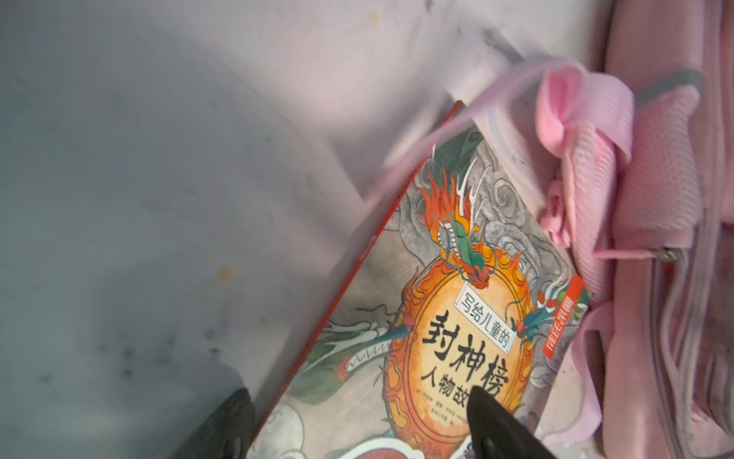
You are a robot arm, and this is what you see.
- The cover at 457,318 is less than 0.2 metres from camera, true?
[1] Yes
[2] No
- [1]
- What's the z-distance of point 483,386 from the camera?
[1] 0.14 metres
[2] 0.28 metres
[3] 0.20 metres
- [1]
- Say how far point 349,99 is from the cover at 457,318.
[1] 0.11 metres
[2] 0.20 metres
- [1]
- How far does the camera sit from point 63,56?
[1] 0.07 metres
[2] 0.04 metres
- [1]
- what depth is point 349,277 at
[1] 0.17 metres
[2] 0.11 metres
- [2]
